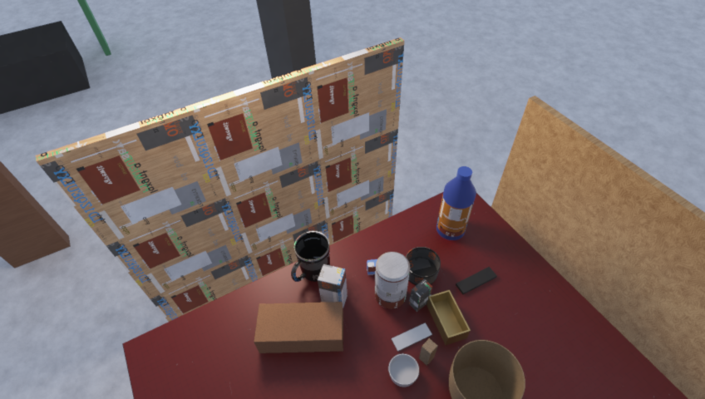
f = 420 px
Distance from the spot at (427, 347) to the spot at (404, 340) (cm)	8
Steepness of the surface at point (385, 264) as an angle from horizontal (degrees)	0
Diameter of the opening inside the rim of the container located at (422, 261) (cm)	7
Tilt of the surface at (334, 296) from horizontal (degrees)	90
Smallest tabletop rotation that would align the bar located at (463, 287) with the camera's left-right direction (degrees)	27
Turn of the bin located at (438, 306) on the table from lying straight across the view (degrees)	73
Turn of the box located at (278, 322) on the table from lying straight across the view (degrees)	1
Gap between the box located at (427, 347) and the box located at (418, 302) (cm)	8
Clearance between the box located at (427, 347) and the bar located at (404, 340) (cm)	2
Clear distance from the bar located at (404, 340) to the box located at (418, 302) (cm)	3
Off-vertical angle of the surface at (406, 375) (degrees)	90
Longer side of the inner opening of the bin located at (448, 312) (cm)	9
